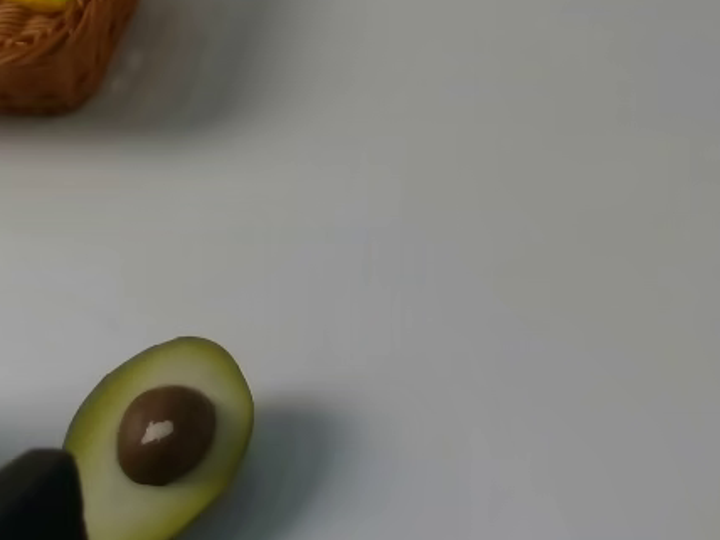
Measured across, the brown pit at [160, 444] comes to 0.03 m.
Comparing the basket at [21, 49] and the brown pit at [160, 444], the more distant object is the basket.
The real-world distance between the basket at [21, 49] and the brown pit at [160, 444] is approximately 0.23 m.
